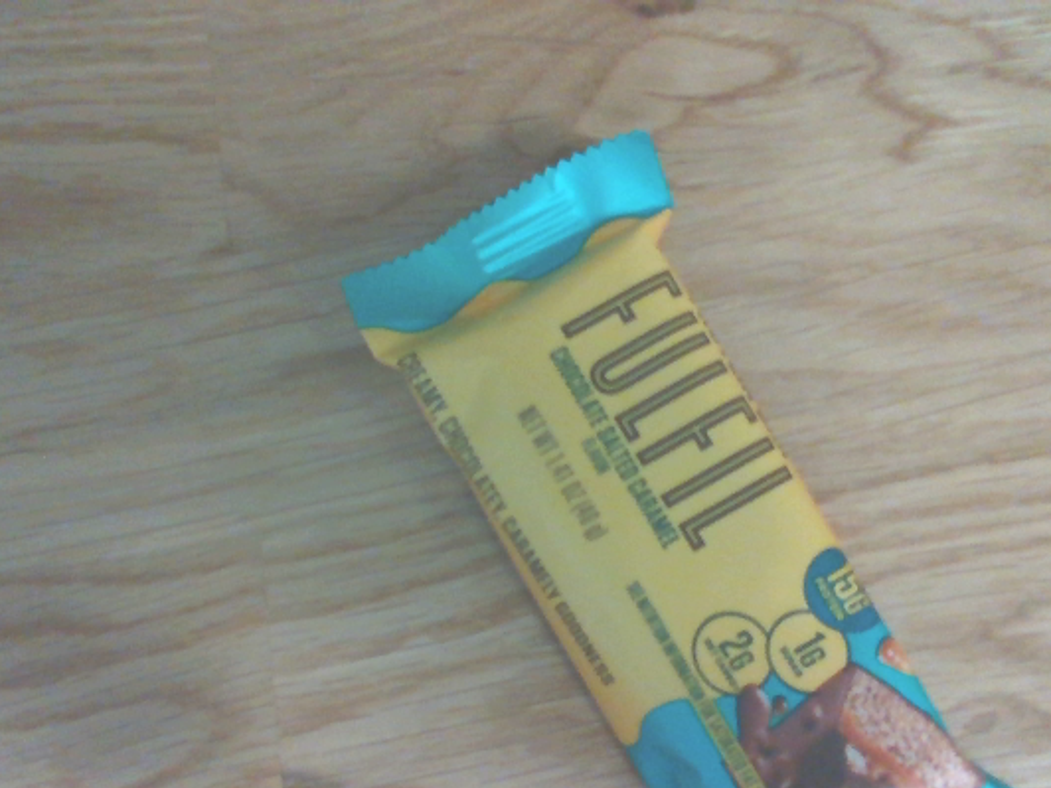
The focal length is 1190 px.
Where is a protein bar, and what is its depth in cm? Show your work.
Location: (706, 557)
Endpoints: (574, 664), (824, 520)
Apparent size = sqrt((824 - 574)^2 + (664 - 520)^2) = 289 px
Real size: about 4.5 cm
Distance = focal length * real size / apparent size = 1190 * 4.5 / 289 = 18.5 cm
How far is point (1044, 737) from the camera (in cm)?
20.0
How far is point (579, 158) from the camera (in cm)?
19.6
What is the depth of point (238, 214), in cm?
21.6
